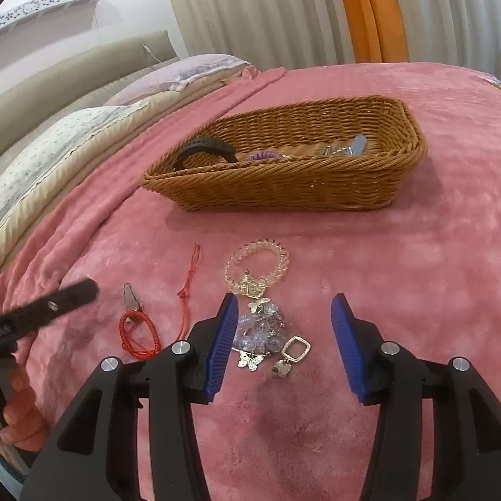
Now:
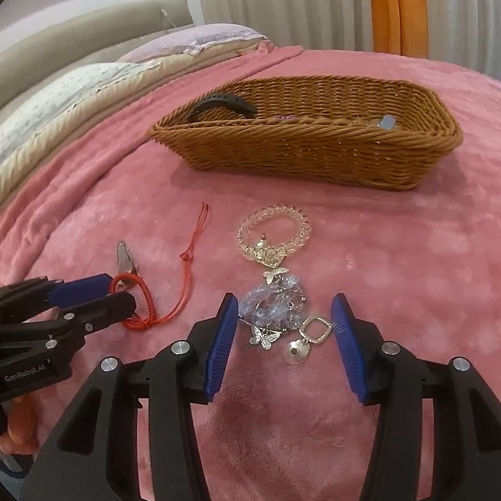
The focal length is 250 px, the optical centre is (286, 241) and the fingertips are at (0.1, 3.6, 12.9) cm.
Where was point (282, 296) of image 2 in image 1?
[262, 324]
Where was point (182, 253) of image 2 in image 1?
[179, 291]
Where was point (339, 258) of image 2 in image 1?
[315, 284]
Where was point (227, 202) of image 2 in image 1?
[215, 241]
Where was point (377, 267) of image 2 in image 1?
[350, 288]
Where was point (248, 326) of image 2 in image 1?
[236, 352]
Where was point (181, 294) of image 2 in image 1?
[180, 328]
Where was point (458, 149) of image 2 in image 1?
[434, 156]
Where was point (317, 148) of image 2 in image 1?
[288, 182]
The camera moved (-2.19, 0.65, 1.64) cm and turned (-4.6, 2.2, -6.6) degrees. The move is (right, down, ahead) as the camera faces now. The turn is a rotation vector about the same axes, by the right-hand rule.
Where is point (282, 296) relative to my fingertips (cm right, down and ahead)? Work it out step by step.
In image 1: (262, 324)
Lens distortion: small
Without the rotation = (262, 324) rotated by (4.6, -2.2, 6.6) degrees = (245, 299)
Disparity in x = 245 − 282 = -37 px
Pixels from centre = 245 − 286 = -41 px
Depth = (focal length × move right − pixels from centre × move ahead) ÷ disparity = (250 × (-2.19) − (-41) × 1.64) ÷ (-37) = (-547.5 − (-67.24)) ÷ (-37) = -480.26 ÷ (-37) = 13.0 cm
Right of the camera = (x − centre x) × depth ÷ focal length = (282 − 286) × 13.0 ÷ 250 = -0.2 cm
Down from the camera = (y − centre y) × depth ÷ focal length = (296 − 241) × 13.0 ÷ 250 = 2.9 cm
Offset = (right, down, depth) − fingertips = (-0.2, 2.9, 13.0) − (0.1, 3.6, 12.9) = (-0.3, -0.7, 0.1) cm
Between the fingers? yes
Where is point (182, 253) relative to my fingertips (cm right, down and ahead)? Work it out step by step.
In image 1: (179, 291)
Lens distortion: too large to triangulate
Estimated depth ≈ 16.5 cm
Right of the camera ≈ -7.3 cm
Down from the camera ≈ 0.8 cm
Offset = (right, down, depth) − fingertips = (-7.3, 0.8, 16.5) − (0.1, 3.6, 12.9) = (-7.4, -2.8, 3.6) cm
Between the fingers? no
